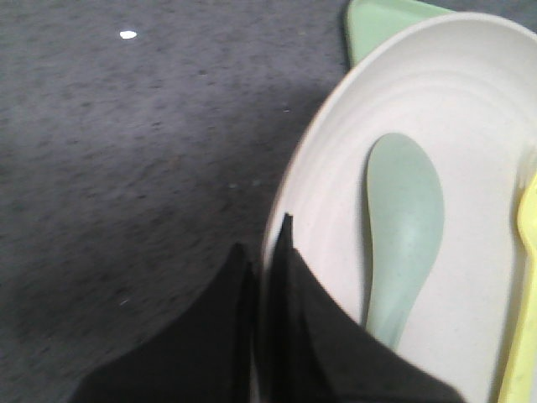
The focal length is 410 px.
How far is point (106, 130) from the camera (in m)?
0.229
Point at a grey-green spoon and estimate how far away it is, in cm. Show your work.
Location: (405, 201)
Opposite edges: (404, 323), (405, 136)
Apparent size = √((405 - 404)² + (323 - 136)²) = 187 px
Real size ≈ 8.5 cm
Distance from the camera = focal length · real size / apparent size = 410 · 8.5 / 187 = 18.6 cm
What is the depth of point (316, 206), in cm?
16.2
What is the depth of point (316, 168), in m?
0.158
